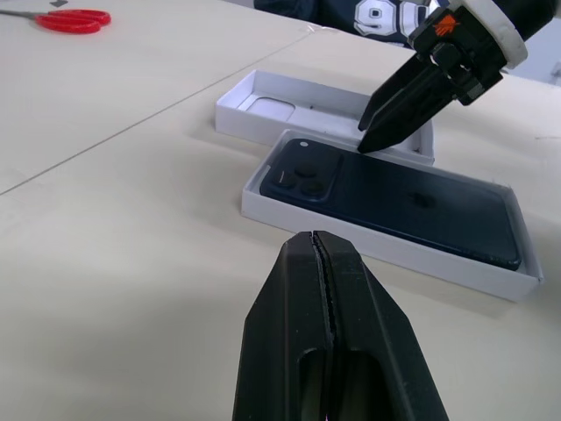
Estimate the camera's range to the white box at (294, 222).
Estimated at 213 mm.

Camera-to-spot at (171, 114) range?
Approximately 313 mm.

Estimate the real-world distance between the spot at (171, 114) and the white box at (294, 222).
Roughly 175 mm.

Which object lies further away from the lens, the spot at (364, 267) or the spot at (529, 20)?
My answer is the spot at (529, 20).

